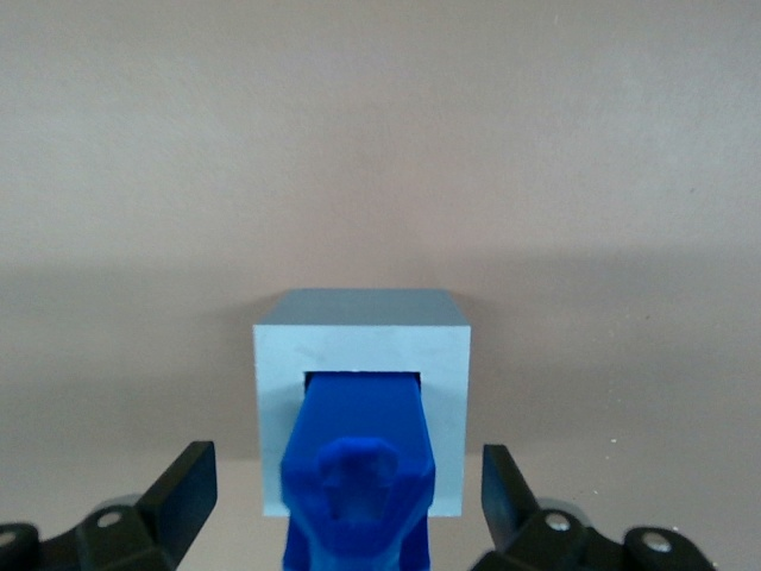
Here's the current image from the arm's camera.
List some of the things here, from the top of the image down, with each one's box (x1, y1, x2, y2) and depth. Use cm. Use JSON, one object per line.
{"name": "light blue box", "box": [253, 289, 471, 516], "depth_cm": 19.0}
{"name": "blue plastic object", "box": [281, 372, 435, 571], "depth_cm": 14.1}

